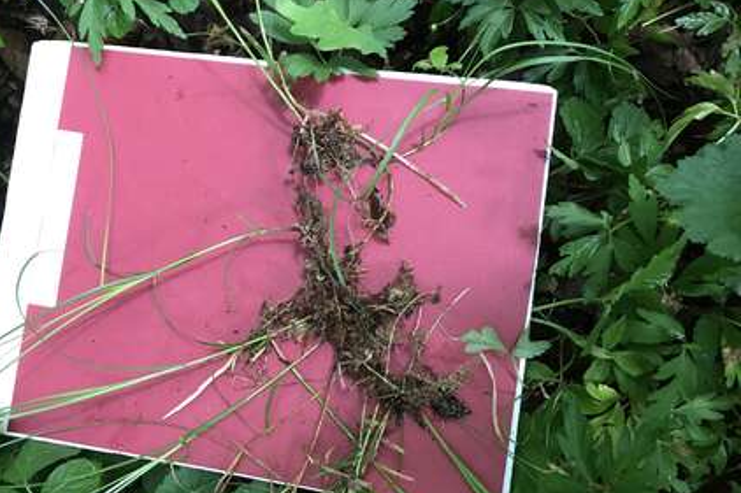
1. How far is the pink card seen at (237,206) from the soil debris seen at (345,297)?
85 mm
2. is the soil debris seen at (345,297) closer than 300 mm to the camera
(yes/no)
no
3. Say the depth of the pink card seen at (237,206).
622 mm
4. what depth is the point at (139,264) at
629 mm
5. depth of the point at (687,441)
590 mm
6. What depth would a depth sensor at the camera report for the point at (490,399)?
591 mm
